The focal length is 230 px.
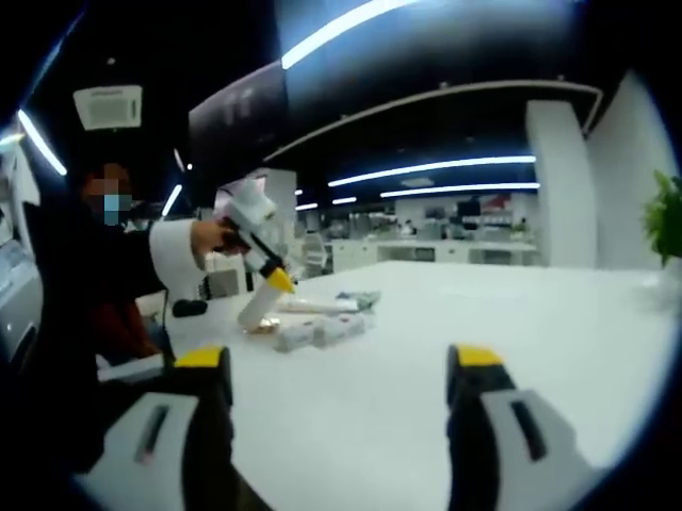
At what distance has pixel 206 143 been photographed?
2.645 feet

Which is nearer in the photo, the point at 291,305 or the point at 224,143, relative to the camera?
the point at 291,305

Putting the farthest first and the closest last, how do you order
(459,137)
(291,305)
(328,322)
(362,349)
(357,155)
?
(357,155) → (459,137) → (291,305) → (328,322) → (362,349)

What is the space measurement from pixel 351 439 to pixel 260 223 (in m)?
0.334

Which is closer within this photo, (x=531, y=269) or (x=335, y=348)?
(x=335, y=348)

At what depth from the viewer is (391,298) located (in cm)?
56.2

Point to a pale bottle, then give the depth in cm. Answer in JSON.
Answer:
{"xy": [256, 306], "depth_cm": 36.6}

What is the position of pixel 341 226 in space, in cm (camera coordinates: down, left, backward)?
(-61.7, -5.5, -512.7)

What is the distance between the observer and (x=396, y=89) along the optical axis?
2.189 metres

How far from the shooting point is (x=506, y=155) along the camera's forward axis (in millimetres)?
3247

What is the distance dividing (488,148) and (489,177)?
41.51 inches

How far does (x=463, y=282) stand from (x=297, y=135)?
3788 millimetres

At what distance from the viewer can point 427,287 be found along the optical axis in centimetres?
63.0

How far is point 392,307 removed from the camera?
494mm

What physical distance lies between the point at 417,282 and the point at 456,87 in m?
2.539

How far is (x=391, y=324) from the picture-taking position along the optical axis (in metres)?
0.399

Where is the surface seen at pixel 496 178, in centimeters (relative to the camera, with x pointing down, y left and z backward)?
(-171.9, -360.8, -400.1)

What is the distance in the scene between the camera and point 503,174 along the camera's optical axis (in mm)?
3867
